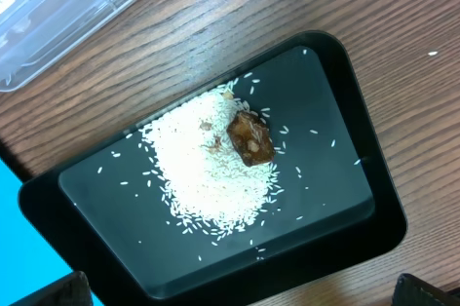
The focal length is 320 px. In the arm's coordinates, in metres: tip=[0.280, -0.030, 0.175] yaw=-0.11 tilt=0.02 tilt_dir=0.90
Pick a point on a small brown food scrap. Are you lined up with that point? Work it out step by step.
Small brown food scrap: pixel (248, 131)
Where the gripper would land: (239, 135)
Gap right in the picture: about 0.007 m
Gap up in the picture: about 0.003 m
Picture right, in the arm's axes = (cos(yaw), sin(yaw)) = (cos(-0.11), sin(-0.11)) = (0.994, -0.110)
Picture up, in the arm's axes = (-sin(yaw), cos(yaw)) = (0.110, 0.994)
Move = gap right * picture right + gap up * picture up = 0.007 * (0.994, -0.110) + 0.003 * (0.110, 0.994) = (0.007, 0.002) m
New position = tip + move = (0.280, -0.030) + (0.007, 0.002) = (0.287, -0.028) m
Length of the move = sqrt(0.007^2 + 0.002^2) = 0.007 m
Lined up (within 0.02 m)? 0.007 < 0.02, so yes
